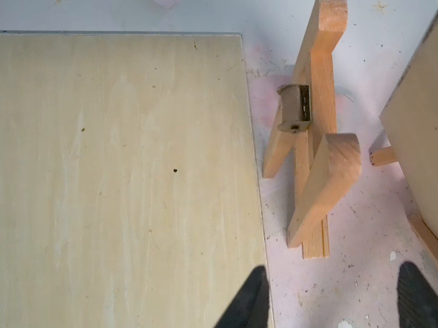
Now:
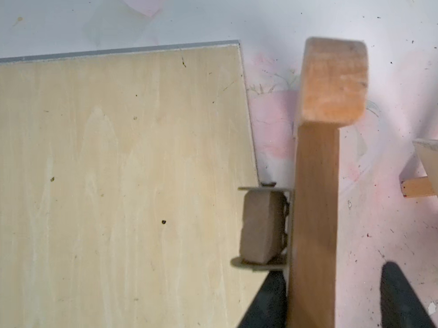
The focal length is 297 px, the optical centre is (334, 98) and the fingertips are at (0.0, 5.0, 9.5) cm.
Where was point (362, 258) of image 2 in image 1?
[337, 212]
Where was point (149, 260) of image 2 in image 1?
[162, 200]
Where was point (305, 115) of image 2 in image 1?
[319, 28]
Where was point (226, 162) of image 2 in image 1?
[228, 127]
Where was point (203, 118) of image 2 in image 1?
[210, 91]
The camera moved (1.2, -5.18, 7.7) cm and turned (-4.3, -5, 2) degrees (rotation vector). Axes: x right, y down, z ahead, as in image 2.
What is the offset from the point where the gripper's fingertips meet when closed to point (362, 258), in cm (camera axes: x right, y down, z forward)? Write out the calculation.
In image 1: (337, 212)
Lens distortion: small
Without the rotation = (337, 212) rotated by (4.3, 5, -2) degrees = (366, 187)
Parallax in y = 187 - 258 = -71 px
Pixels from centre = 187 - 98 = 89 px
Depth = (focal length * move down - pixels from centre * move ahead) / parallax = (297 * (-5.18) - 89 * 7.7) / (-71) = (-1538.46 - 685.3) / (-71) = -2223.76 / (-71) = 31.3 cm
Right of the camera ≈ 3.0 cm
Down from the camera ≈ 15.7 cm
Offset = (right, down, depth) - fingertips = (3.0, 15.7, 31.3) - (0.0, 5.0, 9.5) = (3.0, 10.7, 21.8) cm
Would the fingertips close on that exact spot? no
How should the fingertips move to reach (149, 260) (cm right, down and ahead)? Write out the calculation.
In image 1: (162, 200)
Lens distortion: small
Without the rotation = (162, 200) rotated by (4.3, 5, -2) degrees = (201, 177)
Parallax in y = 177 - 260 = -83 px
Pixels from centre = 177 - 98 = 79 px
Depth = (focal length * move down - pixels from centre * move ahead) / parallax = (297 * (-5.18) - 79 * 7.7) / (-83) = (-1538.46 - 608.3) / (-83) = -2146.76 / (-83) = 25.9 cm
Right of the camera ≈ -16.1 cm
Down from the camera ≈ 13.1 cm
Offset = (right, down, depth) - fingertips = (-16.1, 13.1, 25.9) - (0.0, 5.0, 9.5) = (-16.1, 8.1, 16.4) cm
Would the fingertips close on that exact spot? no
